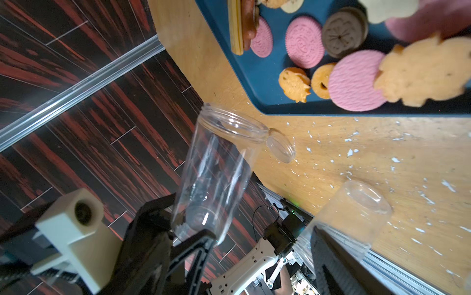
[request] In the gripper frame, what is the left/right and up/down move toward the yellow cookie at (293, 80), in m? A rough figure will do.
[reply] 0.06 m to the right, then 0.07 m up.
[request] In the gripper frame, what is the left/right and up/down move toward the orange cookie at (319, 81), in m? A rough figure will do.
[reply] 0.08 m to the right, then 0.07 m up.
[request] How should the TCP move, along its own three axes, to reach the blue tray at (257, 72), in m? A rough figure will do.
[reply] 0.03 m to the right, then 0.07 m up, then 0.20 m forward.
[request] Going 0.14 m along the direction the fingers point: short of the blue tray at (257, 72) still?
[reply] Yes.
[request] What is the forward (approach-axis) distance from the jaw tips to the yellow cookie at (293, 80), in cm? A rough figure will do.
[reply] About 13 cm.
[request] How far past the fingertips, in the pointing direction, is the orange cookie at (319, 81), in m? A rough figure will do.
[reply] About 0.11 m.
